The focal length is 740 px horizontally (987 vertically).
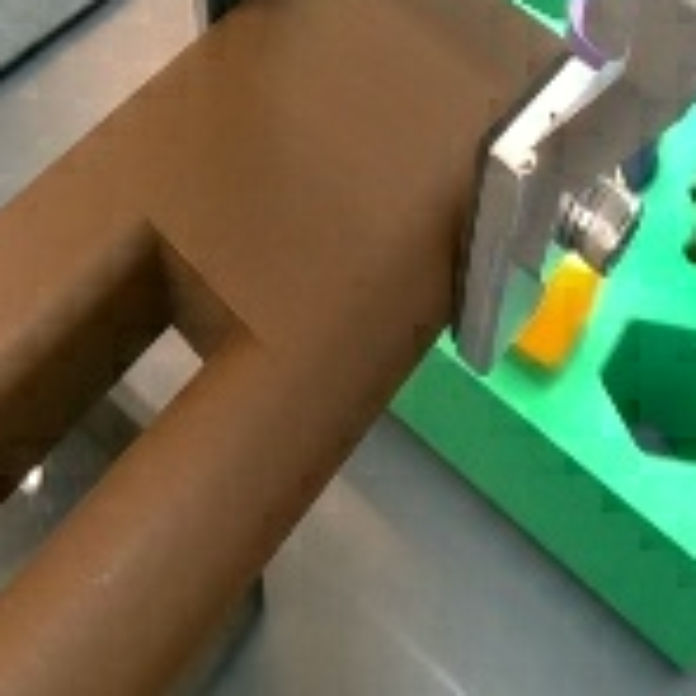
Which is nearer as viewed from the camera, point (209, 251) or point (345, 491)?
point (209, 251)

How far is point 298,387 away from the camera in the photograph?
0.11 metres

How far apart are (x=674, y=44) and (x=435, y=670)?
0.21m

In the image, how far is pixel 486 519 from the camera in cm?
30.1

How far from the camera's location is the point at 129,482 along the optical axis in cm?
10.5

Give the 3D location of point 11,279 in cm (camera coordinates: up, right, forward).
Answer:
(0.8, -5.5, 11.8)

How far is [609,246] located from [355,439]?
1.79 inches

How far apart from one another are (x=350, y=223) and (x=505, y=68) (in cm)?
4.2

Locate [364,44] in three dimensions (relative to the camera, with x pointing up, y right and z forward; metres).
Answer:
(0.044, 0.003, 0.140)

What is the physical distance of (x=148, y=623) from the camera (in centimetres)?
10.1

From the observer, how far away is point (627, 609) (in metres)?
0.28

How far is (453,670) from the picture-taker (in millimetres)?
272

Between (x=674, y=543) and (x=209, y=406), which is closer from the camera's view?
(x=209, y=406)

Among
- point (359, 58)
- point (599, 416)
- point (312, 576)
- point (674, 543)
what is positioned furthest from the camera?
point (312, 576)

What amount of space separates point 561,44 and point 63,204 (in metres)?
0.10

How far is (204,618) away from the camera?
4.17 inches

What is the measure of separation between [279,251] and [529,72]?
5.6cm

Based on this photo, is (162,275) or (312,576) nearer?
(162,275)

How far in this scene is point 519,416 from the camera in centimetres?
26.6

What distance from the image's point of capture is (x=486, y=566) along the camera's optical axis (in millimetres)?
292

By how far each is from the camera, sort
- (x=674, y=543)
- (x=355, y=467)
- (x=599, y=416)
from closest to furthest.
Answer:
1. (x=674, y=543)
2. (x=599, y=416)
3. (x=355, y=467)

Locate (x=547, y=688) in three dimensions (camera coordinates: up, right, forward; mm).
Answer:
(-93, 72, 270)

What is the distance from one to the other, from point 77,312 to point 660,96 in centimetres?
9.1
